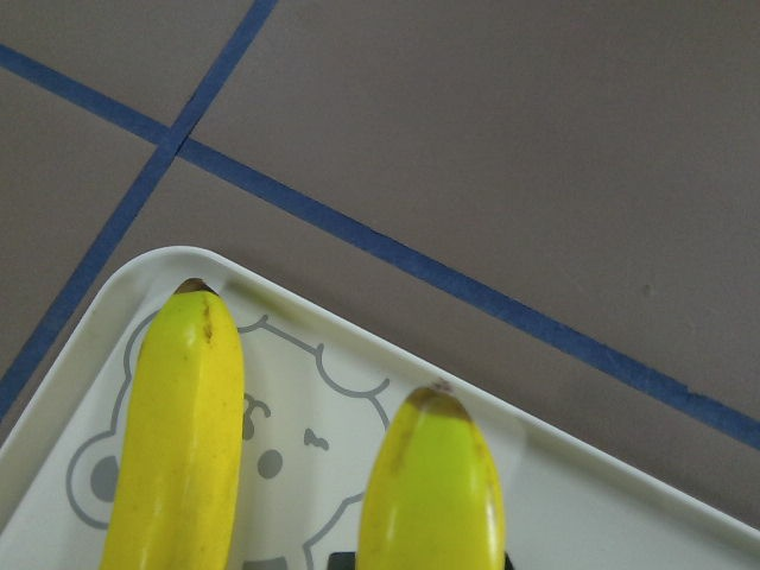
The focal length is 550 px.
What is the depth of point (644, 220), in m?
0.223
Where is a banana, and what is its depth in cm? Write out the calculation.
Position in the image: (172, 517)
Opposite edges: (127, 420), (242, 440)
Size in pixels = √((242 - 127)² + (440 - 420)²) = 117 px
Real size ≈ 3.7 cm
Depth = focal length · real size / size in pixels = 550 · 3.7 / 117 = 17.4 cm
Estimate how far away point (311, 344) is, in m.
0.217
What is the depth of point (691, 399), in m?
0.206
